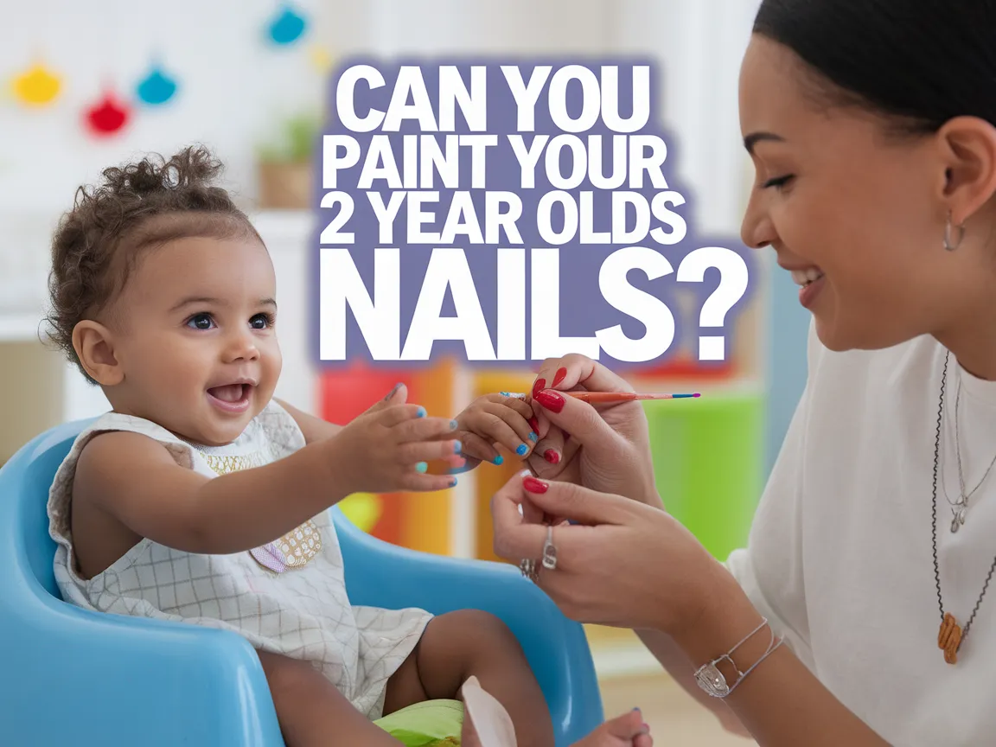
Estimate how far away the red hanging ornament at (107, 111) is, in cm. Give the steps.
Endpoints: (122, 100), (91, 132)
Real span: about 11.0 cm
Span in pixels = sqrt((122 - 91)^2 + (132 - 100)^2) = 45 px
Focal length: about 1110 px
Depth = focal length * real span / span in pixels = 1110 * 11.0 / 45 = 271.3 cm
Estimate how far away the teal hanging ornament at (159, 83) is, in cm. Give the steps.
Endpoints: (169, 73), (143, 103)
Real span: about 10.0 cm
Span in pixels = sqrt((169 - 143)^2 + (103 - 73)^2) = 40 px
Depth = focal length * real span / span in pixels = 1110 * 10.0 / 40 = 277.5 cm
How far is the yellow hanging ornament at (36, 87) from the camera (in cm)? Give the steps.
Endpoints: (10, 84), (61, 84)
Real span: about 12.2 cm
Span in pixels = 61 - 10 = 51 px
Depth = focal length * real span / span in pixels = 1110 * 12.2 / 51 = 265.5 cm
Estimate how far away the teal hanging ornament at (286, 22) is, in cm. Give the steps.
Endpoints: (299, 9), (273, 44)
Real span: about 11.3 cm
Span in pixels = sqrt((299 - 273)^2 + (44 - 9)^2) = 44 px
Depth = focal length * real span / span in pixels = 1110 * 11.3 / 44 = 285.1 cm
